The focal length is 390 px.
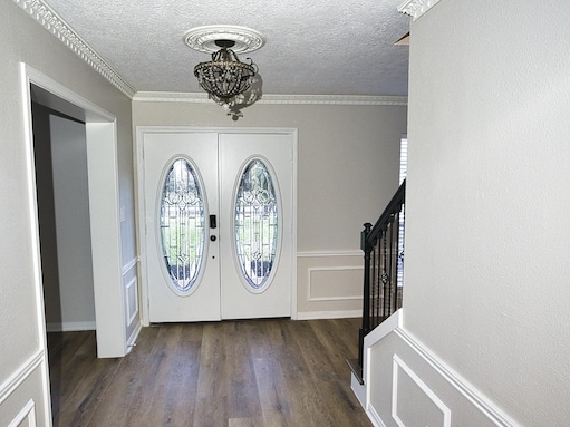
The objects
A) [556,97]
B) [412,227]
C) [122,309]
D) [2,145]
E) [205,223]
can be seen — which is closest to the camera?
[556,97]

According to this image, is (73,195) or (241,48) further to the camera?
(73,195)

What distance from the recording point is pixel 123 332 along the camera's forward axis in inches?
135

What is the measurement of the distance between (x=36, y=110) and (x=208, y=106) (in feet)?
5.25

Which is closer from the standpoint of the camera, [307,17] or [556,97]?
[556,97]

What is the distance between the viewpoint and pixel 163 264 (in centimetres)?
408

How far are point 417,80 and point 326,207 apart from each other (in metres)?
2.42

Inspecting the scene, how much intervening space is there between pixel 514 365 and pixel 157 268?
11.4 feet

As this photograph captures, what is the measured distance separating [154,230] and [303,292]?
1.75 meters

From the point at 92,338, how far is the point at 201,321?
1092 millimetres

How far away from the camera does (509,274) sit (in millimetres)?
1334

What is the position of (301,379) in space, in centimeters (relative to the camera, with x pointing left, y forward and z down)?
(-13, 312, 132)

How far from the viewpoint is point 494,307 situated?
4.62 ft

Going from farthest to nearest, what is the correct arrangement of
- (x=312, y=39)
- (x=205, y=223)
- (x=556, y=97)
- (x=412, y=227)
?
(x=205, y=223)
(x=312, y=39)
(x=412, y=227)
(x=556, y=97)

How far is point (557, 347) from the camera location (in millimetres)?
1158

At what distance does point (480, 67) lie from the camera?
1.45 meters

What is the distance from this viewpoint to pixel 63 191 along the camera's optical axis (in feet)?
12.8

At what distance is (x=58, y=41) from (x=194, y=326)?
2.99 metres

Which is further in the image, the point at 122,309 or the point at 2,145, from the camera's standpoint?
the point at 122,309

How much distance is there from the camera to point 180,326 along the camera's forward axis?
416 cm

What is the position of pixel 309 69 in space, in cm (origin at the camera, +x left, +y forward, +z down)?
(-19, 310, -113)

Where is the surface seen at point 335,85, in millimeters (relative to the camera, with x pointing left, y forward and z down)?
(-462, 3653, -1186)

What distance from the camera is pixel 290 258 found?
4.28m
